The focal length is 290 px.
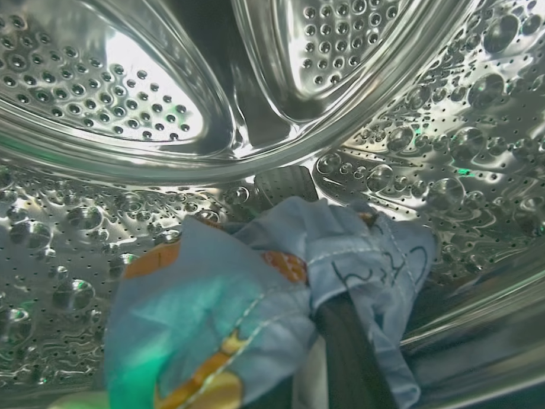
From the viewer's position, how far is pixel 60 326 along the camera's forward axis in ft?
0.70

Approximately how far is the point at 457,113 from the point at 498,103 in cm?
3.0

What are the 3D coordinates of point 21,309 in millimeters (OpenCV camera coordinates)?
(-174, 73, 211)

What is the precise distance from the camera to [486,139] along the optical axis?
0.20 meters

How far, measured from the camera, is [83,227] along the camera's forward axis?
27.3cm

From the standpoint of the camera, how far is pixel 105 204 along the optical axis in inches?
11.63

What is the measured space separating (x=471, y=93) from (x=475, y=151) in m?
0.05

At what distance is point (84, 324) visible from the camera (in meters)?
0.22

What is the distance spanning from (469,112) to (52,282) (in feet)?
1.12

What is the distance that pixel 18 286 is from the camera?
0.22 meters

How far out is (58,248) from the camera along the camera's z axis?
0.827 feet

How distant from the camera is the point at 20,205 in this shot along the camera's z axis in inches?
10.26

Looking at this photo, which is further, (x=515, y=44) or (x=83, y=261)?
(x=83, y=261)

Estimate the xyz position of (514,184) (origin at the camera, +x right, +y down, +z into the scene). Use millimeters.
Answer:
(162, -14, 178)

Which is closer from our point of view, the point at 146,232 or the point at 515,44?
the point at 515,44

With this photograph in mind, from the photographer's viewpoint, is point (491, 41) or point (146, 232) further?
point (146, 232)

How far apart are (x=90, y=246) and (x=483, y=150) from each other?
32.4cm

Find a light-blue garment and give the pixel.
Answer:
(256,288)
